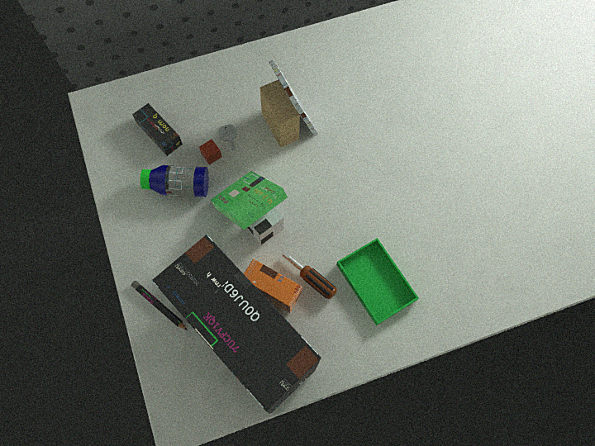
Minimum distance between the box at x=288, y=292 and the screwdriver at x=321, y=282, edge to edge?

15 mm

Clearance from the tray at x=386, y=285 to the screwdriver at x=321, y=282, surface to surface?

20 mm

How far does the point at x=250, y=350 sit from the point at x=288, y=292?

151 mm

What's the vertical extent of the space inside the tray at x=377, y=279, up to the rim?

15 mm

